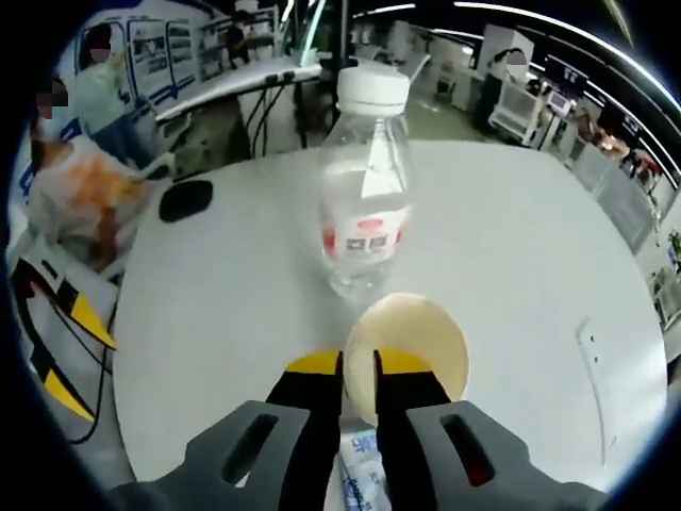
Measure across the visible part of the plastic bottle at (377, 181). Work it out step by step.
Actual size ≈ 4.4 cm
Edge pixels: (323, 180), (409, 182)
Size in the image = sqrt((409 - 323)^2 + (182 - 180)^2) = 86 px
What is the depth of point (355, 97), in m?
0.076
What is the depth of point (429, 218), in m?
0.267
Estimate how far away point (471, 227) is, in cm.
26.3
